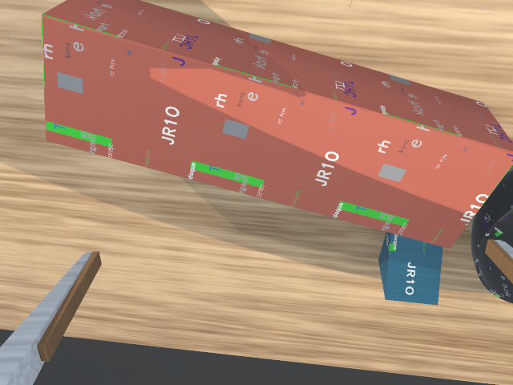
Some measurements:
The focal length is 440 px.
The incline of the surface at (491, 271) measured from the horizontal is 76°.
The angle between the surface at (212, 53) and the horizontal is 90°.
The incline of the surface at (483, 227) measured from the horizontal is 86°.
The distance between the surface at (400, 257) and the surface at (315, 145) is 0.149 m.
